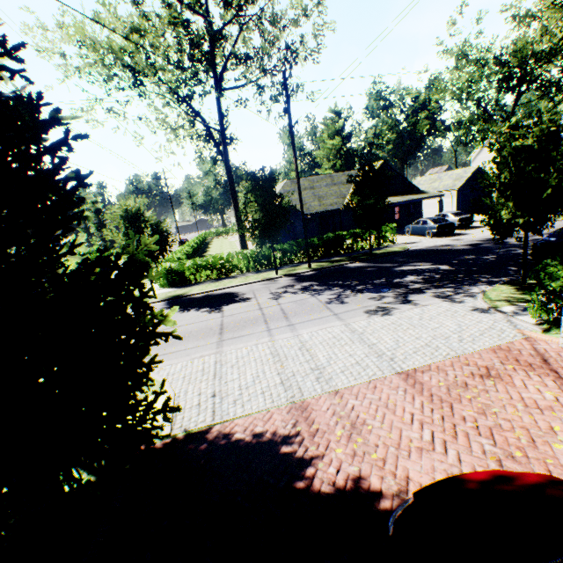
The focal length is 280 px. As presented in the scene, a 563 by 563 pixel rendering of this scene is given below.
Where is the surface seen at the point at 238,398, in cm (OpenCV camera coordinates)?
(-106, 289, 698)

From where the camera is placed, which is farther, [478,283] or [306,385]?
[478,283]

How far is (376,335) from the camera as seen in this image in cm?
884

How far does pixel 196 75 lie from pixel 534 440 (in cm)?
2634

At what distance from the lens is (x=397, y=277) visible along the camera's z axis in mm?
14641

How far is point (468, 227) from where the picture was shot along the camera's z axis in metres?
26.6

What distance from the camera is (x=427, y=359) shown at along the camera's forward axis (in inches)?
289

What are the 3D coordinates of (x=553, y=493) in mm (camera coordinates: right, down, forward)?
(2333, 1813, 2412)

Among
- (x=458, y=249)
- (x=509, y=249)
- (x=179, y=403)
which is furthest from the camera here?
(x=458, y=249)

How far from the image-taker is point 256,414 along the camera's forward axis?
20.8 ft

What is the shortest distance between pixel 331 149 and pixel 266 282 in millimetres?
56882

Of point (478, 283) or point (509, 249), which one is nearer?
point (478, 283)

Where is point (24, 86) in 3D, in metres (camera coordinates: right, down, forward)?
(-3.96, -3.00, 4.33)

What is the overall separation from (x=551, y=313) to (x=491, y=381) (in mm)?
3561

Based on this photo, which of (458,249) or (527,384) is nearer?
(527,384)

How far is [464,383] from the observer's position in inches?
237

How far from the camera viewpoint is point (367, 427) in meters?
5.18

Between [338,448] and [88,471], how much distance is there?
468cm

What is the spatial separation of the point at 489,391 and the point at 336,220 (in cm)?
2876

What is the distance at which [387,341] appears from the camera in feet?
27.6

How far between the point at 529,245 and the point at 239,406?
19.3 m

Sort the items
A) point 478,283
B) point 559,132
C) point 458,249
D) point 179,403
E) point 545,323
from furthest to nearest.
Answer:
point 458,249, point 478,283, point 559,132, point 545,323, point 179,403

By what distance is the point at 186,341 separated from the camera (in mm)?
10859
